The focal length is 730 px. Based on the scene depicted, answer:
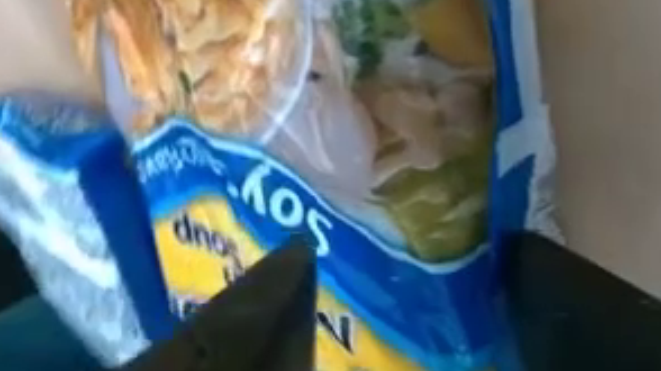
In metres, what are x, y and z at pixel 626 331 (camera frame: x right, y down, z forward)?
(0.029, 0.014, 0.073)

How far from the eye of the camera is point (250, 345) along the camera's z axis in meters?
0.070

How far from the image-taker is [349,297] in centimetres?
11.9

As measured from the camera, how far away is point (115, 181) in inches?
8.14

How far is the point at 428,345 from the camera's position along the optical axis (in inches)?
4.40

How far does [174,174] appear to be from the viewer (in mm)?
154

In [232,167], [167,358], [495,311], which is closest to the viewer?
[167,358]

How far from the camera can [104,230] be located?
0.681 ft

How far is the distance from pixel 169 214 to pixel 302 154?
59 millimetres

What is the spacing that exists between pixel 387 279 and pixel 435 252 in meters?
0.011

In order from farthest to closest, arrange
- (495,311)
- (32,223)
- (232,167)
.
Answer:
(32,223) → (232,167) → (495,311)

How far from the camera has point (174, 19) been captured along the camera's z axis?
0.135 m

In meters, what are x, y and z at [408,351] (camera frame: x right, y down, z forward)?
(0.012, 0.026, 0.115)

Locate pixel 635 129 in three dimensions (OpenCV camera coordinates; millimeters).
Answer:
(47, -9, 111)

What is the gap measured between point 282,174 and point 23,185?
0.148 metres

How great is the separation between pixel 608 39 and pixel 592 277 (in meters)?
0.040

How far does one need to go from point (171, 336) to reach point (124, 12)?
0.096 meters

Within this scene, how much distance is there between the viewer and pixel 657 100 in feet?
0.347

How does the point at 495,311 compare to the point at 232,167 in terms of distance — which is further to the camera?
the point at 232,167

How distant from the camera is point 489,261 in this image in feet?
0.339

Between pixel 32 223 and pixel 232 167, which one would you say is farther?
pixel 32 223

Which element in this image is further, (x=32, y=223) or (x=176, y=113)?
(x=32, y=223)
